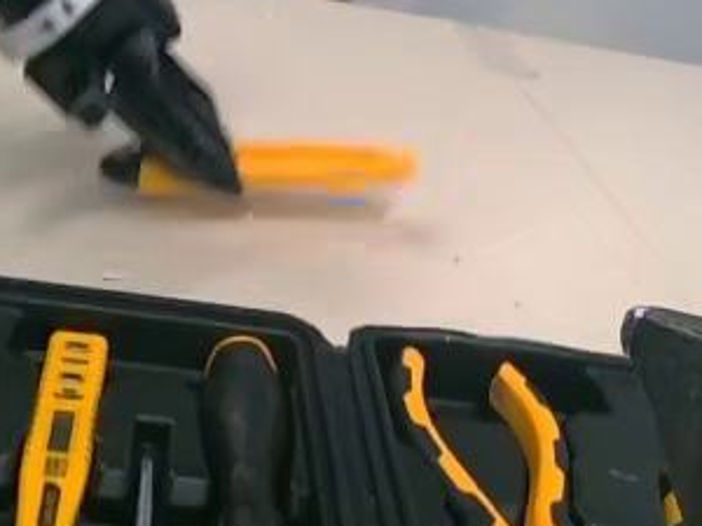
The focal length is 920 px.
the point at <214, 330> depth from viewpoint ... 11 in.
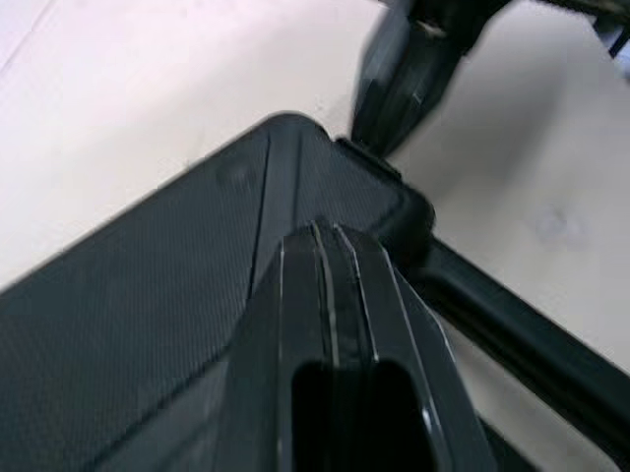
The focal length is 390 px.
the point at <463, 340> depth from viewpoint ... 5 in.
